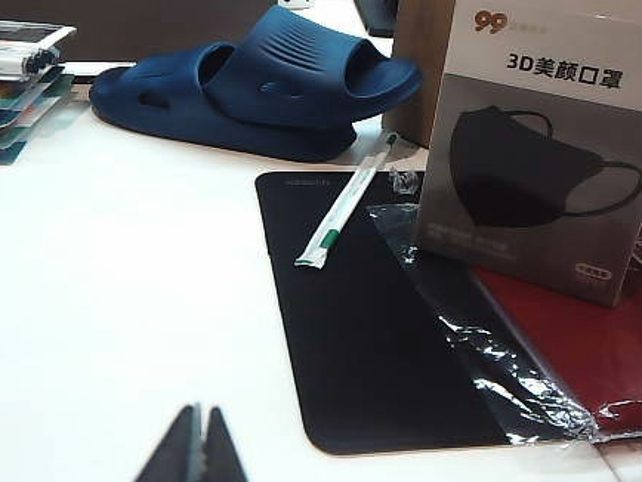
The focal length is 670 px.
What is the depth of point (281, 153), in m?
0.591
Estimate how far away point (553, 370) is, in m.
0.353
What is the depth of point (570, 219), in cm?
38.9
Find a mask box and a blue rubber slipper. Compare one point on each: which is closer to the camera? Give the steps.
Mask box: pixel (583, 31), depth ≈ 35.1 cm
Blue rubber slipper: pixel (296, 74), depth ≈ 56.4 cm
Depths: 35.1 < 56.4
Closer: mask box
